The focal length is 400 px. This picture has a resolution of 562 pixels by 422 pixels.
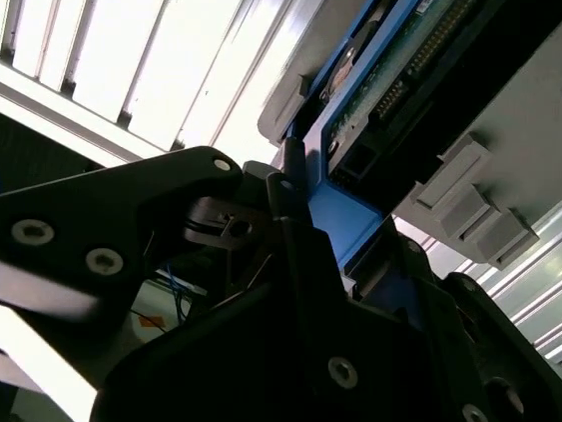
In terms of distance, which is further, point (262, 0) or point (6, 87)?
point (6, 87)

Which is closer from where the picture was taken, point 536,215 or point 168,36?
point 168,36

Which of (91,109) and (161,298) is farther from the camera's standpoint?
(161,298)

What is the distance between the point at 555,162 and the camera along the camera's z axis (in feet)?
0.829

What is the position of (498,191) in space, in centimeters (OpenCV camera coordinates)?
(15.0, -1.3, 26.5)

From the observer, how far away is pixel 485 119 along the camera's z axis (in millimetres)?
239

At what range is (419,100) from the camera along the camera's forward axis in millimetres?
100

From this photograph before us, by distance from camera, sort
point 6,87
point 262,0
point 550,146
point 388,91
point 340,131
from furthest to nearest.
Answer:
point 6,87
point 550,146
point 262,0
point 340,131
point 388,91

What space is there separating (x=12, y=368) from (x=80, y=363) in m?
0.021

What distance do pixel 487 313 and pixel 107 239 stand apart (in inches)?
3.80

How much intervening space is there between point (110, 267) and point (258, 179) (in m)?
0.060

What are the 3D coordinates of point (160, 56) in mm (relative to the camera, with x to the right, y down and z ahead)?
(-76, -97, 249)

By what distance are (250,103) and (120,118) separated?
9.2cm

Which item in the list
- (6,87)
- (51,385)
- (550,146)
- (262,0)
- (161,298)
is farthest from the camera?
(161,298)

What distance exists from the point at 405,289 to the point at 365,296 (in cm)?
2.1

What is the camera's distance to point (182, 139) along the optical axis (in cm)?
27.8

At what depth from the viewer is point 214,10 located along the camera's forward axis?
232mm

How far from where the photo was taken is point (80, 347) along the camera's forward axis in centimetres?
6.5

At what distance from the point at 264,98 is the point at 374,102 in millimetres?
160

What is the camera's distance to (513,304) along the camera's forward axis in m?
0.330

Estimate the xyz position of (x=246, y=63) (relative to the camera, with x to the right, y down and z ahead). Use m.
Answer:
(-0.022, -0.092, 0.246)

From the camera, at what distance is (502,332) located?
3.95 inches

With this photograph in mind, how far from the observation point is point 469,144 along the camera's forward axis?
9.53 inches
